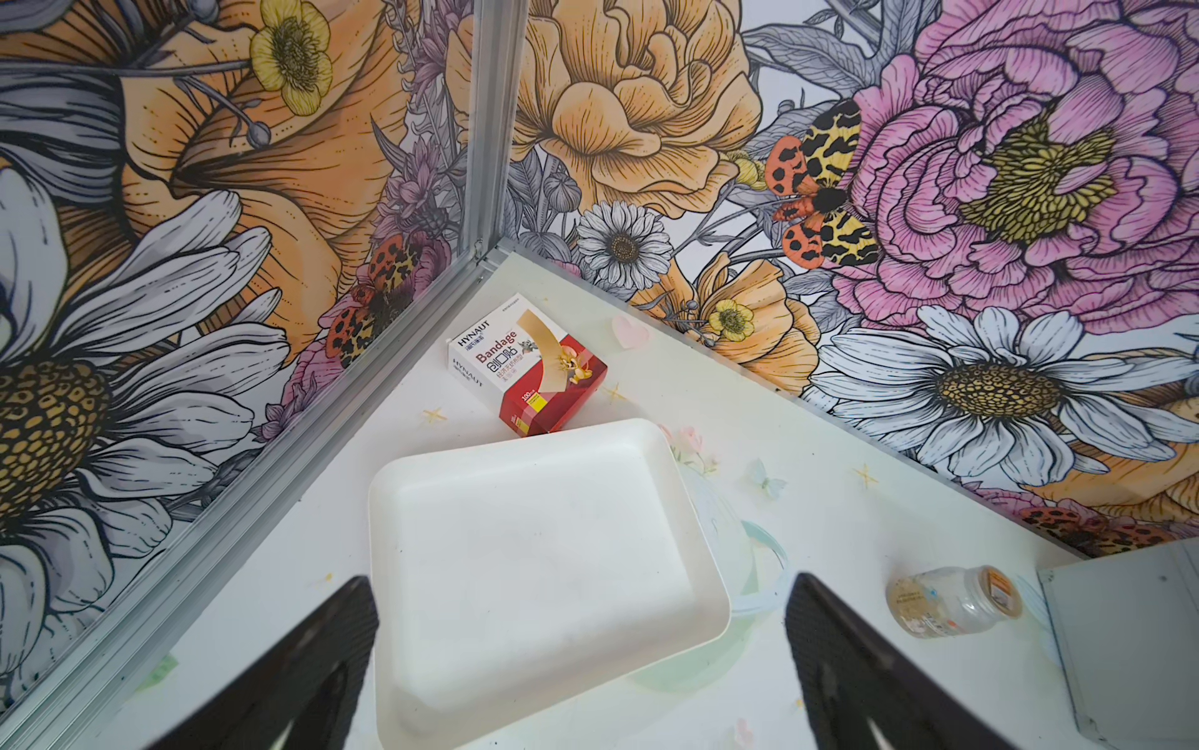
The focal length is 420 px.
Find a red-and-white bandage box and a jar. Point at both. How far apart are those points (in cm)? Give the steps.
Red-and-white bandage box: at (518, 360), depth ≈ 42.3 cm
Jar: at (947, 600), depth ≈ 38.4 cm
Gap in the image plane ≈ 44.8 cm
Depth gap = 42.3 − 38.4 = 3.9 cm
Total distance = √(gap in the image plane² + depth gap²) = √(44.8² + 3.9²) = 45.0 cm
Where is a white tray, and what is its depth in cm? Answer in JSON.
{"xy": [547, 576], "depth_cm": 35.8}
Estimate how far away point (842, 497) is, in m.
0.495
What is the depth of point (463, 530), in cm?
36.1
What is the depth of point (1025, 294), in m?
0.403
